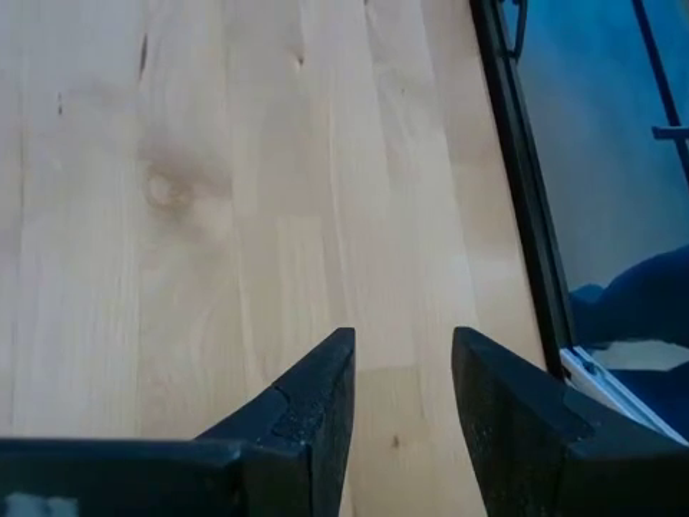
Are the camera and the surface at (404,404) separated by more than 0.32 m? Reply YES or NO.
NO.
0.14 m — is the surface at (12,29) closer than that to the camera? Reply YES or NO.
NO.
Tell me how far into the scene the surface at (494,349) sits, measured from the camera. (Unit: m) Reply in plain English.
Looks like 0.090 m.
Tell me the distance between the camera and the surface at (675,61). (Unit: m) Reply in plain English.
Its depth is about 2.005 m.
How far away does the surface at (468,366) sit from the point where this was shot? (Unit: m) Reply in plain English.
Depth: 0.090 m.
